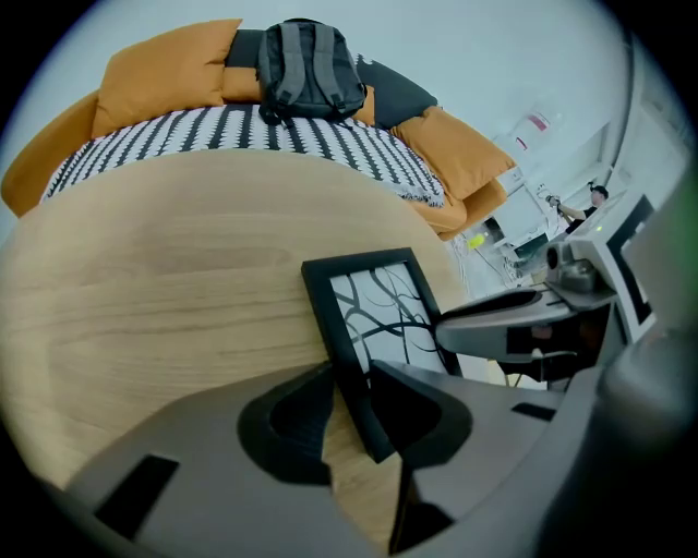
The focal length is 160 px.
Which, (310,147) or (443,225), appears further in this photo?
(443,225)

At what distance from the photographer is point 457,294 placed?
0.614 ft

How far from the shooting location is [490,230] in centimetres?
182.2

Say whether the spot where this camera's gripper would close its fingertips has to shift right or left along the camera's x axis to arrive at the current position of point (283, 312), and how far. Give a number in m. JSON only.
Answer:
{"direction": "left", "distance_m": 0.054}

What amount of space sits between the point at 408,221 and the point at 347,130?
0.47 metres

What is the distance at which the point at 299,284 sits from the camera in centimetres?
11.7

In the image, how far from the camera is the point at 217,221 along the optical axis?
107 millimetres

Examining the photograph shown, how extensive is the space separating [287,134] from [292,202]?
34.2 cm

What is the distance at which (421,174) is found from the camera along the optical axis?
499 mm

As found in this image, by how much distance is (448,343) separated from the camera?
115 millimetres

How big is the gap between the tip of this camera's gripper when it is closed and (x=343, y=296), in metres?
0.04

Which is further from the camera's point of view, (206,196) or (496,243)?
(496,243)

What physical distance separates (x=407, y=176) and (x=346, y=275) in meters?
0.50

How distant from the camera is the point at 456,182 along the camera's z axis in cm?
51.1

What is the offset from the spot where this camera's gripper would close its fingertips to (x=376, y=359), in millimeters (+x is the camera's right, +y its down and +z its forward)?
(11, 3, 1)

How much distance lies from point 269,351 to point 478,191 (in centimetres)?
86.7

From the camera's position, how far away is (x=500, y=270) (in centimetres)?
150.3

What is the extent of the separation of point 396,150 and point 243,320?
2.277 ft

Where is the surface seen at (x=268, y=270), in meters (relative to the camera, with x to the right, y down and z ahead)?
(-0.059, -0.007, 0.112)

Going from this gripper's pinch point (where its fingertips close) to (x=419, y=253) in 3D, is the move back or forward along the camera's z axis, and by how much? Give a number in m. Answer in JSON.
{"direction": "forward", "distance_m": 0.074}

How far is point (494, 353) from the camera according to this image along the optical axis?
0.271ft

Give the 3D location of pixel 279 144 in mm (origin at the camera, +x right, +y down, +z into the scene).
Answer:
(-156, -302, 285)

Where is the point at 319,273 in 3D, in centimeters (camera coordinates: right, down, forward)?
(-2.2, -0.5, 11.6)

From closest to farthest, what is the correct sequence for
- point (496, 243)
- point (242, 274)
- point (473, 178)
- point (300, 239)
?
1. point (242, 274)
2. point (300, 239)
3. point (473, 178)
4. point (496, 243)

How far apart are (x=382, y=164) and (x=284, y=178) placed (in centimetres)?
38.6

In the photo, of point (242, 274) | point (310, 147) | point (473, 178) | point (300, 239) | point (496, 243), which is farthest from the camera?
point (496, 243)

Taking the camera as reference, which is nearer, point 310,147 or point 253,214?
point 253,214
